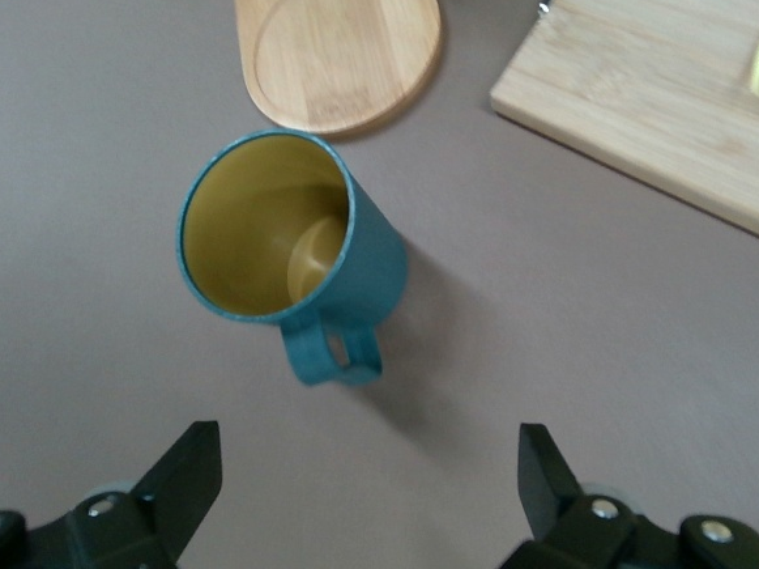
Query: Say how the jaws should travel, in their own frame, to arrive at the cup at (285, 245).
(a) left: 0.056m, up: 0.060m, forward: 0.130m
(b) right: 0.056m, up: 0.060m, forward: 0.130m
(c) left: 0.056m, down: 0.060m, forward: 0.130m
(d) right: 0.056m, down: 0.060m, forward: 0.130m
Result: a
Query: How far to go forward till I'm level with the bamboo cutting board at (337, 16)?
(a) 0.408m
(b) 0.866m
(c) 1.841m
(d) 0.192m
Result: d
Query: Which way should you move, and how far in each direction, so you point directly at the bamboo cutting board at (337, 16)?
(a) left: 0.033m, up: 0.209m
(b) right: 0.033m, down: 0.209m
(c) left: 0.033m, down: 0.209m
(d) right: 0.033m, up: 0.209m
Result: a
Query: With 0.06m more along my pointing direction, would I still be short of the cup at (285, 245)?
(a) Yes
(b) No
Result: a
